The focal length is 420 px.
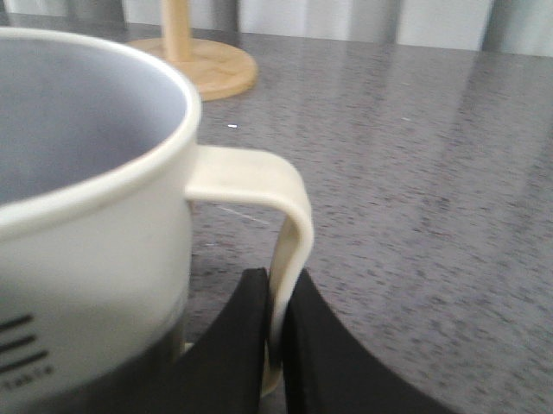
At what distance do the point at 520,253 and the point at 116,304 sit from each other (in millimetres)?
187

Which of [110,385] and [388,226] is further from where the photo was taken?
[388,226]

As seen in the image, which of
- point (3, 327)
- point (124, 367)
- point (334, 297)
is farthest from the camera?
point (334, 297)

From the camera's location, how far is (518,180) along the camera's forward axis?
0.25 metres

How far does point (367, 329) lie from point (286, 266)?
0.08 meters

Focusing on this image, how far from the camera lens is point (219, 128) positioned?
287 mm

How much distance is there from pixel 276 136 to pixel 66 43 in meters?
0.19

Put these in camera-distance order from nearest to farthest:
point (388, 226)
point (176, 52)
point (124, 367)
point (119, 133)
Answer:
point (124, 367), point (119, 133), point (388, 226), point (176, 52)

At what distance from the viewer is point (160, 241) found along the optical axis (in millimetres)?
77

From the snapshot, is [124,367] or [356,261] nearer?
[124,367]

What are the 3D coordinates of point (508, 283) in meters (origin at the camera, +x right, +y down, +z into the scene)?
(0.098, 0.037, 0.183)

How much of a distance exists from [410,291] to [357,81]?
244 millimetres

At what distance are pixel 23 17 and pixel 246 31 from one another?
25.3 cm

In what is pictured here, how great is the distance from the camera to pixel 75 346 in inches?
2.97

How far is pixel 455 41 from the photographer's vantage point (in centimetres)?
47.6

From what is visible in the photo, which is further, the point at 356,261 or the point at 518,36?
the point at 518,36

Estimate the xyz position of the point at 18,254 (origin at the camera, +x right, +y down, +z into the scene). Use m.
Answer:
(-0.037, 0.008, 0.060)

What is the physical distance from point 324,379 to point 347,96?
11.97 inches

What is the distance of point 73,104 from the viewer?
0.11m

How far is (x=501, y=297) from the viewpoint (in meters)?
0.18

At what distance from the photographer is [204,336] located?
0.08m

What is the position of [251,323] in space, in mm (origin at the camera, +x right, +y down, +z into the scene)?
(-6, 26, 87)

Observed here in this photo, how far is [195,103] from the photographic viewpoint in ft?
0.27
